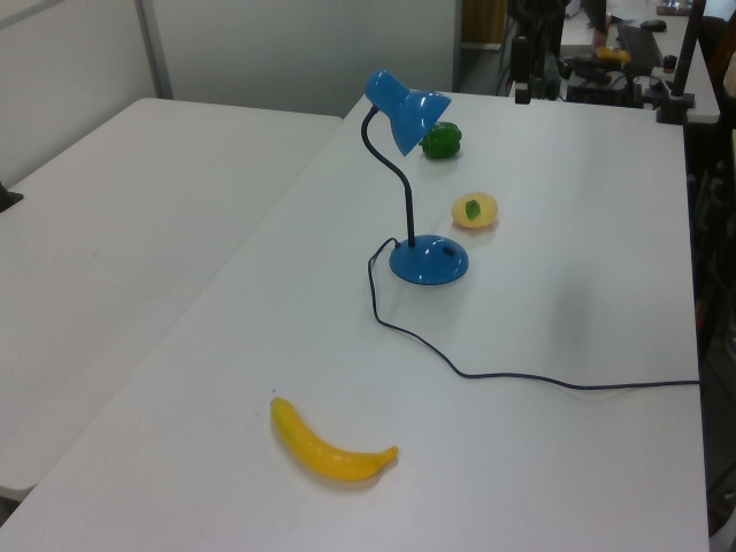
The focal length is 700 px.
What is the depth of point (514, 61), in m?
0.959
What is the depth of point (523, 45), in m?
0.944
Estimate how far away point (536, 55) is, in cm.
97.8
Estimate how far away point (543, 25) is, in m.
0.996
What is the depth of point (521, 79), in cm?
97.0
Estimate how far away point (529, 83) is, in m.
0.994
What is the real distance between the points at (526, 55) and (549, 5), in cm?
7.1
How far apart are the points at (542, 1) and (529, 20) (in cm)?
2.8
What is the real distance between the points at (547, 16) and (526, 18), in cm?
2.9
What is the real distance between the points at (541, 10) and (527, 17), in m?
0.020
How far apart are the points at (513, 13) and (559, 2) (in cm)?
6.2
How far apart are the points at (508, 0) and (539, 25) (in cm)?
5.9
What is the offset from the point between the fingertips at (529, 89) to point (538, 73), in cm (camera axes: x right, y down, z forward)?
2.0, -3.1, 2.4
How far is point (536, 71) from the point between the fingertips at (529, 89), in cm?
4.4
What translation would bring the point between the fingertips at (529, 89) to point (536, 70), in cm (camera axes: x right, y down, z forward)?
1.6, -3.4, 2.3
